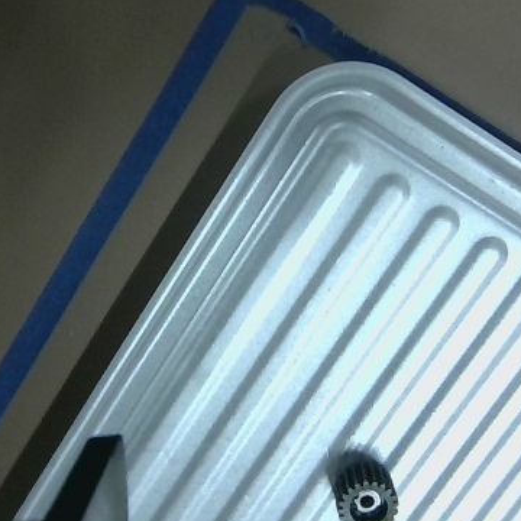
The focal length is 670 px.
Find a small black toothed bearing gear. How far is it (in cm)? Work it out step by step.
Pixel: (363, 488)
Edge pixels: (336, 501), (390, 483)
Span in the image = sqrt((390 - 336)^2 + (501 - 483)^2) = 57 px
True span: about 2.0 cm
Distance = focal length * true span / span in the image = 670 * 2.0 / 57 = 23.5 cm
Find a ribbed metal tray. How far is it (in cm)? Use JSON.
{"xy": [390, 288], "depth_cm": 22.9}
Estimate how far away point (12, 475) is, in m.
0.24
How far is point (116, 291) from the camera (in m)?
0.23
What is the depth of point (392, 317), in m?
0.23
